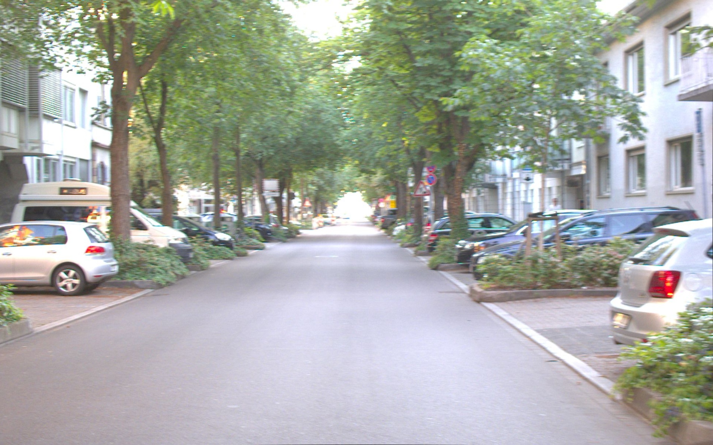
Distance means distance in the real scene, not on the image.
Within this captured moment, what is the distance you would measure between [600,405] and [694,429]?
2.12 meters

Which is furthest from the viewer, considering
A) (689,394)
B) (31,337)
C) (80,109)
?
(80,109)

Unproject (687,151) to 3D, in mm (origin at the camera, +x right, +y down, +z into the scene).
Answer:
(9489, -1872, 36170)

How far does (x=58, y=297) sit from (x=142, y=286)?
308cm

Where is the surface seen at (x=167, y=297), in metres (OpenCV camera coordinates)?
(-3.66, 1.56, 24.98)

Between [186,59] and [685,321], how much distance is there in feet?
77.9

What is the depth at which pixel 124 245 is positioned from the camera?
96.0ft

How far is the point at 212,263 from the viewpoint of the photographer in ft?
119

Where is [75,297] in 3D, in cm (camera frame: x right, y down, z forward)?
(-542, 154, 2476)

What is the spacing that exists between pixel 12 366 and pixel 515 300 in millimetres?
10343

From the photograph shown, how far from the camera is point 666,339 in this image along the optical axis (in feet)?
36.1

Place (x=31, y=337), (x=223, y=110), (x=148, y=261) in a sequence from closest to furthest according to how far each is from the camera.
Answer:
(x=31, y=337)
(x=148, y=261)
(x=223, y=110)

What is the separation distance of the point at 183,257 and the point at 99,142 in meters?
22.9

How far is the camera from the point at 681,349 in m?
8.93

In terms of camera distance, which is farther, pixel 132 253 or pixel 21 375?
pixel 132 253

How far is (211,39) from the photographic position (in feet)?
112

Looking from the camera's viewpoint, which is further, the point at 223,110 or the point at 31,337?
the point at 223,110

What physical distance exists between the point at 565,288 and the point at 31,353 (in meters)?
10.3

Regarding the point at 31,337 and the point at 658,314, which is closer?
the point at 658,314

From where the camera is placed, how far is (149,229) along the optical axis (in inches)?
1321

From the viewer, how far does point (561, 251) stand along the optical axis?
2385 cm

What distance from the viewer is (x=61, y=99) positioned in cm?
4109

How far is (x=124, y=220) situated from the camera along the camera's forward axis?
29715mm
